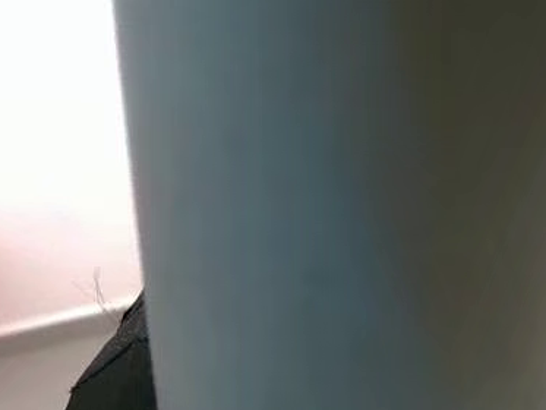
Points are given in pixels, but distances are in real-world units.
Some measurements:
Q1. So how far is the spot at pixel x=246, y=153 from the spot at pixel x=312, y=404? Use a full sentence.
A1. distance from the spot at pixel x=246, y=153 to the spot at pixel x=312, y=404 is roughly 22 millimeters

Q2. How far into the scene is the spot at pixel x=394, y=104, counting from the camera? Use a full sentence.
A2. In this image, the depth of the spot at pixel x=394, y=104 is roughly 41 millimeters.

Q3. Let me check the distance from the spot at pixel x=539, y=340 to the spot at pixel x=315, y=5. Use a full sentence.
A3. The distance from the spot at pixel x=539, y=340 to the spot at pixel x=315, y=5 is 31 millimeters.

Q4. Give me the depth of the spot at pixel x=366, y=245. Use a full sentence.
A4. The camera's distance to the spot at pixel x=366, y=245 comes out to 44 millimeters.

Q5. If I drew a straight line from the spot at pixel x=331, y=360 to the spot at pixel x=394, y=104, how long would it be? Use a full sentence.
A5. Between the spot at pixel x=331, y=360 and the spot at pixel x=394, y=104, the distance is 21 millimeters.

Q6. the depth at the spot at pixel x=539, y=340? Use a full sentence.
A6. The z-distance from the camera to the spot at pixel x=539, y=340 is 46 millimeters.

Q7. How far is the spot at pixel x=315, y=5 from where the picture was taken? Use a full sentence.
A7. The spot at pixel x=315, y=5 appears at a camera distance of 40 millimeters.

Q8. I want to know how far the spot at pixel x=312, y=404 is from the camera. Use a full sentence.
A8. The depth of the spot at pixel x=312, y=404 is 50 millimeters.

